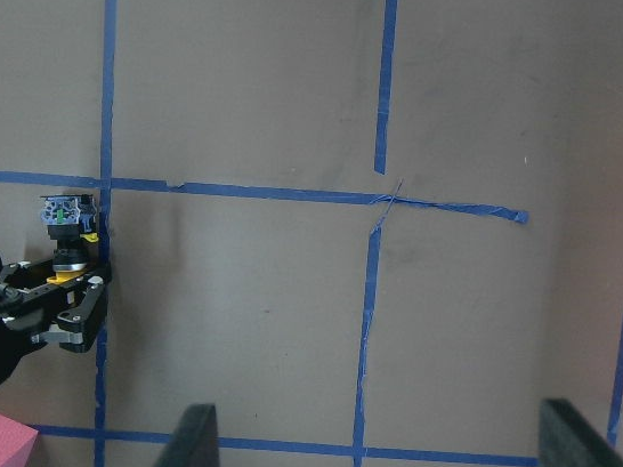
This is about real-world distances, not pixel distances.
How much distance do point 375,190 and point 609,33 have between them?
0.789 ft

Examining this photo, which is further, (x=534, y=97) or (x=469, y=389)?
(x=469, y=389)

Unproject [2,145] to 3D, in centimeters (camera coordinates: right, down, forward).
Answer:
(-27.4, -7.8, 48.0)

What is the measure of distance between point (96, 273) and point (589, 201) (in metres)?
0.434

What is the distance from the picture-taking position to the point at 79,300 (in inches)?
16.82

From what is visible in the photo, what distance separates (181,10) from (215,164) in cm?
13.4

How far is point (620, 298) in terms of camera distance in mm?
470

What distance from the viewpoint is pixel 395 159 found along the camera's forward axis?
18.25 inches

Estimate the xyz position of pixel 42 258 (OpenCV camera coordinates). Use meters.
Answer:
(-0.244, 0.023, 0.493)

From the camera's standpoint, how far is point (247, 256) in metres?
0.482

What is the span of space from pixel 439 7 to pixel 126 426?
475 mm

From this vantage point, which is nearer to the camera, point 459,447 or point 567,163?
point 567,163

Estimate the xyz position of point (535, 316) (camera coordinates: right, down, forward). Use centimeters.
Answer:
(20.4, 7.6, 47.6)

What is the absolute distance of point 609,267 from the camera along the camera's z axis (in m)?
0.466

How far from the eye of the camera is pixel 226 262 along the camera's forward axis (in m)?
0.484

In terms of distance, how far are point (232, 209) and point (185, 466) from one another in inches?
14.52

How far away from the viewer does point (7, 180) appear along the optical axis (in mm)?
485

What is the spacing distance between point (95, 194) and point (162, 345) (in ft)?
0.491

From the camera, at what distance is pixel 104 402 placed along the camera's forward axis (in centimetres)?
50.8

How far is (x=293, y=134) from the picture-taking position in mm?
465

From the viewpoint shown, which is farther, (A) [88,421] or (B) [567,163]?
(A) [88,421]
